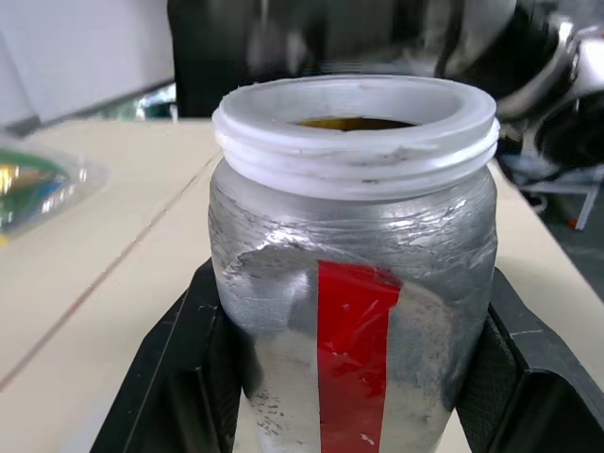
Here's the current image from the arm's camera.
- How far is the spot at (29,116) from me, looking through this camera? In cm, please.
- About 66.7 cm from the camera.
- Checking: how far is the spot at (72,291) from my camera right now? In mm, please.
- I'd say 258 mm.
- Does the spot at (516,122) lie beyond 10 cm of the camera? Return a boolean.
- true
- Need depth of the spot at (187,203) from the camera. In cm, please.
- 36.4 cm or so.
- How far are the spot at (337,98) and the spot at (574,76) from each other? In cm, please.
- About 21.0 cm.
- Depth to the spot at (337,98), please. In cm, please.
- Around 7.5 cm.
